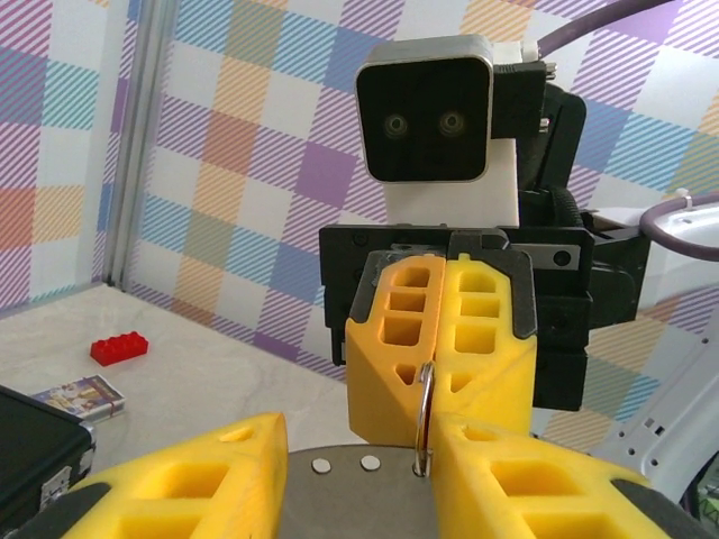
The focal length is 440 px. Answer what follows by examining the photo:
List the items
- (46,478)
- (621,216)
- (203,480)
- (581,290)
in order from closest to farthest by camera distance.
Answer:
(203,480), (581,290), (621,216), (46,478)

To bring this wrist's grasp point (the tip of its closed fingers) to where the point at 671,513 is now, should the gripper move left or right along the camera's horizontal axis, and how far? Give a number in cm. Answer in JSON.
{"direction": "right", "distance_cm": 4.0}

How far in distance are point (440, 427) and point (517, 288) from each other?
0.190 feet

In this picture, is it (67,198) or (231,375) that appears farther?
(67,198)

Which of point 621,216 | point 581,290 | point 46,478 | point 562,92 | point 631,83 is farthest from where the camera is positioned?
point 631,83

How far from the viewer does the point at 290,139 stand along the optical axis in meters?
0.72

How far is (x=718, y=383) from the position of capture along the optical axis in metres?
0.35

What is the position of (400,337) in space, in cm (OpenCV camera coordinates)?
(1.3, 1.8, 12.0)

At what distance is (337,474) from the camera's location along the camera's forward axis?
0.296 ft

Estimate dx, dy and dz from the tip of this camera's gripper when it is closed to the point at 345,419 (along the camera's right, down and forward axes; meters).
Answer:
(-0.012, 0.174, 0.527)

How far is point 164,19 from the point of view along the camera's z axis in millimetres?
704

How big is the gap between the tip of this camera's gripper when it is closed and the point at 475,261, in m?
0.07

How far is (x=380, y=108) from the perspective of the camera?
0.14m

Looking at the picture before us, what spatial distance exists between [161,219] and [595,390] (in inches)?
31.63

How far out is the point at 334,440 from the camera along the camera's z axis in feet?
1.87

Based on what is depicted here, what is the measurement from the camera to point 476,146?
0.14 meters

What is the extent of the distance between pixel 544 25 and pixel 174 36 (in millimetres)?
575

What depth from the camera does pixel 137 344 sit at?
60.2 cm

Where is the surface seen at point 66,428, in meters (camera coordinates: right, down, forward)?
(-0.247, 0.136, 0.376)

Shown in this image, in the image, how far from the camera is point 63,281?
0.74m

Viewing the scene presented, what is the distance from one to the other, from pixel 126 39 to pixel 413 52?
2.413 ft

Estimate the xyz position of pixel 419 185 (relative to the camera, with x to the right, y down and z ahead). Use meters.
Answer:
(0.025, -0.032, 0.165)

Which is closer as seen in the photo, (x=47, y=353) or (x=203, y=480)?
(x=203, y=480)

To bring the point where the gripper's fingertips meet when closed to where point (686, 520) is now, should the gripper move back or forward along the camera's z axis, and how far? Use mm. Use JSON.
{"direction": "back", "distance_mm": 38}

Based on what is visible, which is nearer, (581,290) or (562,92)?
(581,290)

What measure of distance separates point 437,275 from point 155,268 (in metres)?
0.81
